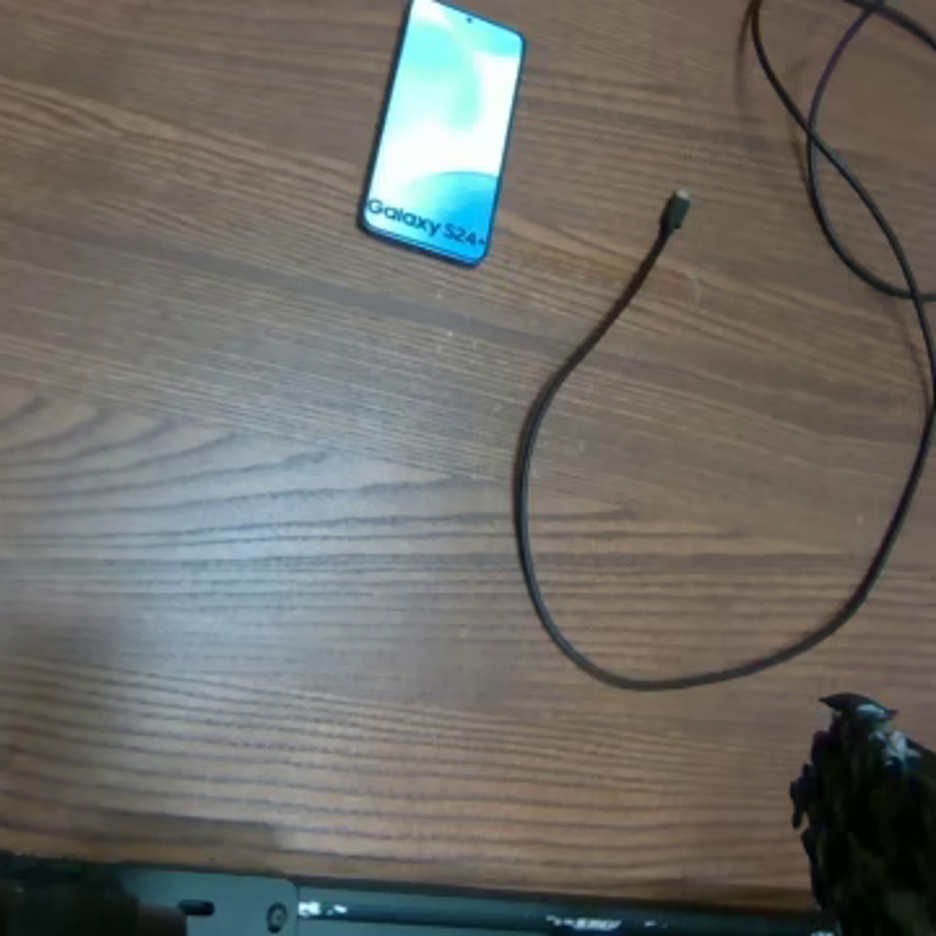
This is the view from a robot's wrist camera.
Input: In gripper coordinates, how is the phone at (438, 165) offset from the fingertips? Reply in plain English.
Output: Move 0.049 m to the right, 0.017 m up and 0.432 m forward.
